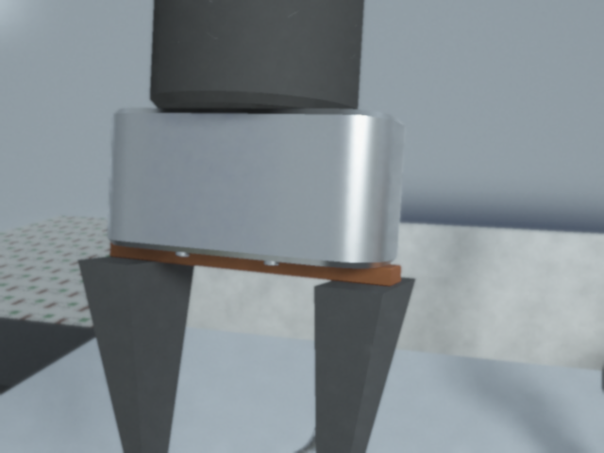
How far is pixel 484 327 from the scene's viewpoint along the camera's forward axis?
1.294 metres

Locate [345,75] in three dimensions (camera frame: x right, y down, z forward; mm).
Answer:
(14, -49, 216)

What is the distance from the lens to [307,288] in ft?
4.526

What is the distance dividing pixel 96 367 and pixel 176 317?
0.832 metres

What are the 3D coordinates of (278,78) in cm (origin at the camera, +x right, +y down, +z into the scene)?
(-0.7, -4.5, 20.1)

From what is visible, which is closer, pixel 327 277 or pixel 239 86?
pixel 239 86

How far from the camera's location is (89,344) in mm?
1122

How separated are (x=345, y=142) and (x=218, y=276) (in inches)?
49.21

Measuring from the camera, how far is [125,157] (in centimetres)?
23.3

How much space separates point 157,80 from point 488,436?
0.737 meters

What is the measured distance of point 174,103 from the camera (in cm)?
21.4

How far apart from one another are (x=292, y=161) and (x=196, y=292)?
1.275 m

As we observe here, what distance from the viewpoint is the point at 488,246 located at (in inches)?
49.71

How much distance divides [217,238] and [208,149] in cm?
2.9

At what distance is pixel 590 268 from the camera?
1.220 m

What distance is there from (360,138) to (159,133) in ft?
0.232

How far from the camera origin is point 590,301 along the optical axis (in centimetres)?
123.0

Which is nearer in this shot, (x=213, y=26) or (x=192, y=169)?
(x=213, y=26)

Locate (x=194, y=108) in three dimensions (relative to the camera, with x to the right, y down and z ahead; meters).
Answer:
(-0.036, -0.040, 0.224)

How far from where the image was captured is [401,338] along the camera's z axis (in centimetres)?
134.4
